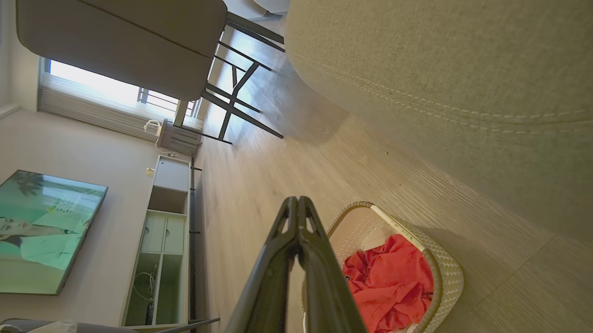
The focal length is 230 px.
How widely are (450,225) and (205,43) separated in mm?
941

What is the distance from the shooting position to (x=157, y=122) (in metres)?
3.182

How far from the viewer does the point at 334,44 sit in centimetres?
27.1

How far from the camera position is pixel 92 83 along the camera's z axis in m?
3.060

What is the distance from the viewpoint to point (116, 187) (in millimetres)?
2465

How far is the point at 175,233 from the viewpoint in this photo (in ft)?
6.003

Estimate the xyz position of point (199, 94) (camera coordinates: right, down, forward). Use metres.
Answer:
(-0.409, -0.296, 0.964)

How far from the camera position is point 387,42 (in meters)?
0.196

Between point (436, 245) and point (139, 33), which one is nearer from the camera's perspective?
point (436, 245)

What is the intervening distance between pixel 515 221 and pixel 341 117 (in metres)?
0.538

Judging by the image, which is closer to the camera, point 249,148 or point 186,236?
point 249,148

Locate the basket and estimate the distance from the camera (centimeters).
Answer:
[444, 272], 30.2 centimeters

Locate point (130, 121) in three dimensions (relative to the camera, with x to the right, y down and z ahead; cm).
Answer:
(-233.5, -59.9, 318.0)

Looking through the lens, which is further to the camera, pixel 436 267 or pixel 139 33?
pixel 139 33

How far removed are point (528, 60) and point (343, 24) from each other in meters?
0.187

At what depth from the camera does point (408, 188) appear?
1.663 ft

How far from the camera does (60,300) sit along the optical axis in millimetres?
1479

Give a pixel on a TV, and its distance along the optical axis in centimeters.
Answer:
[41,231], 172.0 centimeters

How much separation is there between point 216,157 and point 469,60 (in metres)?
2.353
